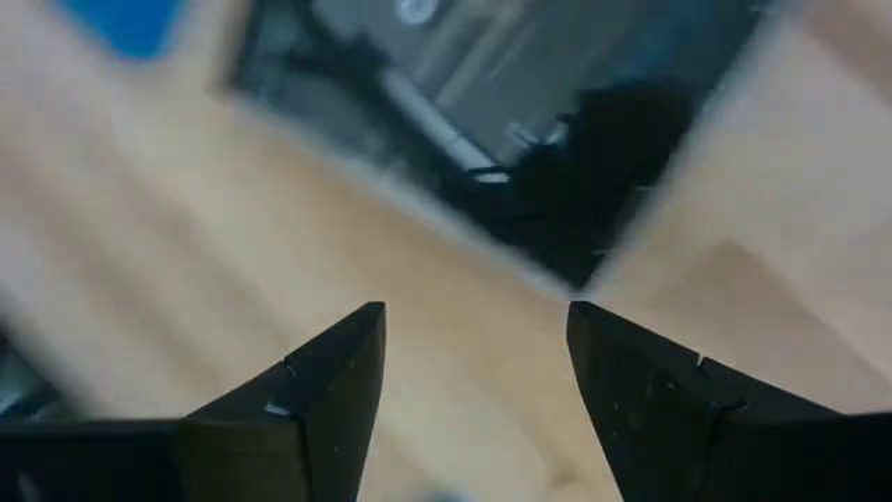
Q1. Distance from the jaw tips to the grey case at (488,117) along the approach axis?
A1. 5.2 cm

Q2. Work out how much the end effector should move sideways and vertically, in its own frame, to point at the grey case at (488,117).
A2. 0.3 cm right, 4.5 cm up

